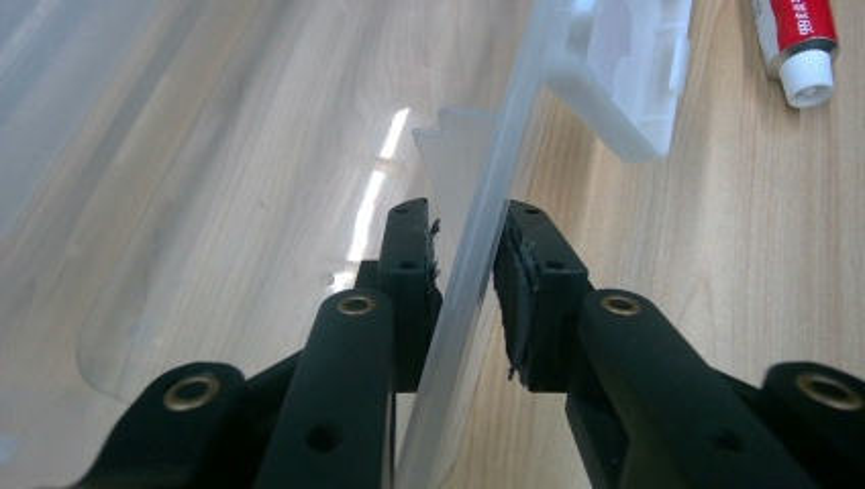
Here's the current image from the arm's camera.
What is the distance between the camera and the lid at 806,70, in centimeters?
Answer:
16.8
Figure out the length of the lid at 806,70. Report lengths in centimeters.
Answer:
2.1
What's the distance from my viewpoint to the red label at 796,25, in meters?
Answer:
0.172
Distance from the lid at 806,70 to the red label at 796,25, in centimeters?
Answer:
1.9
